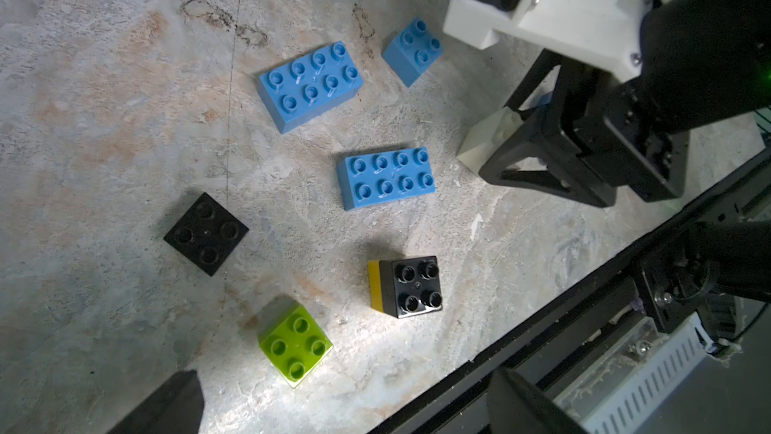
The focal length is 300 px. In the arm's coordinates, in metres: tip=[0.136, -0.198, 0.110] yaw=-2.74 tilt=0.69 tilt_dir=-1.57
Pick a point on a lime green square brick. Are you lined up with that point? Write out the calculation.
Lime green square brick: pixel (295, 347)
Going straight down, the gripper lands at: (299, 330)
Error right in the picture ≈ -0.002 m
Error up in the picture ≈ -0.009 m
Picture right, in the arm's axes = (cos(yaw), sin(yaw)) = (cos(-2.74), sin(-2.74)) = (-0.920, -0.391)
Picture up, in the arm's axes = (-sin(yaw), cos(yaw)) = (0.391, -0.920)
Move = error right × picture right + error up × picture up = -0.002 × (-0.920, -0.391) + (-0.009) × (0.391, -0.920) = (-0.002, 0.009) m
Target = tip + move = (0.136, -0.198) + (-0.002, 0.009) = (0.134, -0.189) m
Length of the move = √((-0.002)² + 0.009²) = 0.009 m
Lined up (within 0.02 m)? 0.009 < 0.02, so yes
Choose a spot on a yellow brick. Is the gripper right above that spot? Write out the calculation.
Yellow brick: pixel (376, 286)
Going straight down, the gripper lands at: (299, 330)
Error right in the picture ≈ 0.052 m
Error up in the picture ≈ 0.021 m
Picture right, in the arm's axes = (cos(yaw), sin(yaw)) = (cos(-2.74), sin(-2.74)) = (-0.920, -0.391)
Picture up, in the arm's axes = (-sin(yaw), cos(yaw)) = (0.391, -0.920)
Move = error right × picture right + error up × picture up = 0.052 × (-0.920, -0.391) + 0.021 × (0.391, -0.920) = (-0.040, -0.040) m
Target = tip + move = (0.136, -0.198) + (-0.040, -0.040) = (0.096, -0.238) m
Length of the move = √((-0.040)² + (-0.040)²) = 0.057 m
Lined up (within 0.02 m)? 0.057 ≥ 0.02, so no
